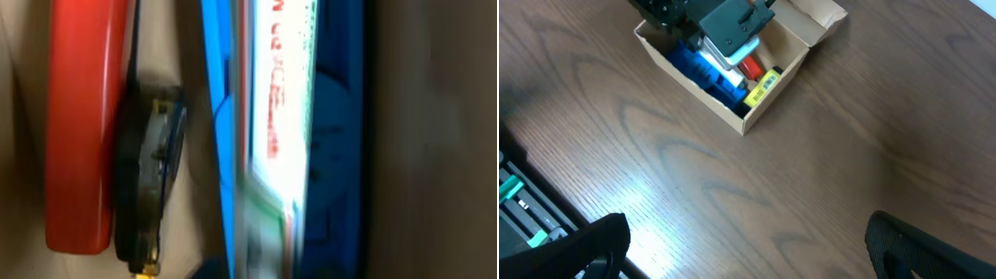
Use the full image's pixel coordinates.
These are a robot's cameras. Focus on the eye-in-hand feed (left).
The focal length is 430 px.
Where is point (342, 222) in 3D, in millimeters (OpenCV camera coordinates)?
(36, 31, 160)

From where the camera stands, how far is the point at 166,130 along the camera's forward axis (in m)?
0.134

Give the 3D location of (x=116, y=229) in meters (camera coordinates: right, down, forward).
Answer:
(-0.044, 0.030, 0.144)

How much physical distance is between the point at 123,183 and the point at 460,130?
0.098 meters

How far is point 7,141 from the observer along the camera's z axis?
15.5cm

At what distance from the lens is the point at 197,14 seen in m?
0.156

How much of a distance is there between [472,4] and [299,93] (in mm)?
44

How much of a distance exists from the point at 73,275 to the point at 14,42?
10.4 centimetres

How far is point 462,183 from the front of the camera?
0.094 metres

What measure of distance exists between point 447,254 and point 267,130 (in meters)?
0.065

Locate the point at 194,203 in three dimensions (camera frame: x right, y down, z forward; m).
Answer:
(-0.023, 0.027, 0.183)

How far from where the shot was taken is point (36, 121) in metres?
0.169

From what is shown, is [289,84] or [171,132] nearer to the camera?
[289,84]

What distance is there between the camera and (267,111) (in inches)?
2.73

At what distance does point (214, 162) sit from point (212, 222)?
2.8cm

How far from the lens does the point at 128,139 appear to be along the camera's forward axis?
132mm

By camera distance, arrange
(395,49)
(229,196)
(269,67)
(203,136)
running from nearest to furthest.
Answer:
1. (269,67)
2. (395,49)
3. (229,196)
4. (203,136)

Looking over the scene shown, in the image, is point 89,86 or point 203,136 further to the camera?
point 203,136

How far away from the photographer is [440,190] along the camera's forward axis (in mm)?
105

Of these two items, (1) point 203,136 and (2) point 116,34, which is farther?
(1) point 203,136

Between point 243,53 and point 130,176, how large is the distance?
0.079m

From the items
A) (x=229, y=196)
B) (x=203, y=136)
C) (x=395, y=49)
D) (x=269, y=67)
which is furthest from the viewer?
(x=203, y=136)

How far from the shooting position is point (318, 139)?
0.145 m
